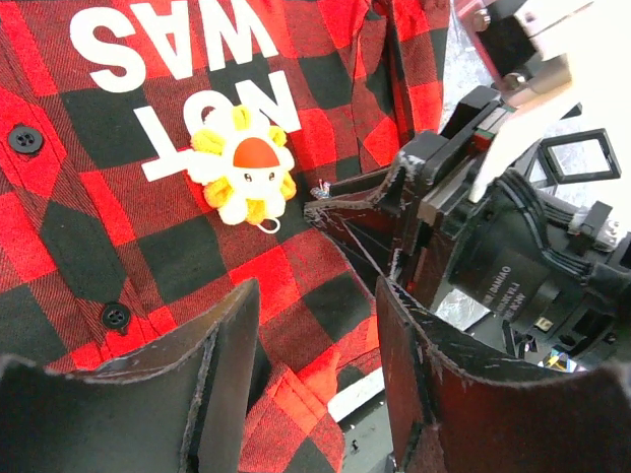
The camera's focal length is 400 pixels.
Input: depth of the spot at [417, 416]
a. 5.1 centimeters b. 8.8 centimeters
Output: b
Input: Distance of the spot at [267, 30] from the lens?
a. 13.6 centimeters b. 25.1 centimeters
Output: b
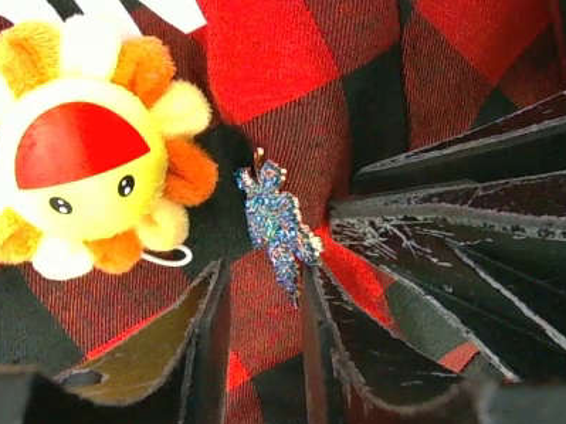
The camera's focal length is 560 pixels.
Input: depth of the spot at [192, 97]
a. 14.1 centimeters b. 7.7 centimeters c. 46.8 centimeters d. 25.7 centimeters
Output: a
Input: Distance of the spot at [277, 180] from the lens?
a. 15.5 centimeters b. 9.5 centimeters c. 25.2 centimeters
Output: a
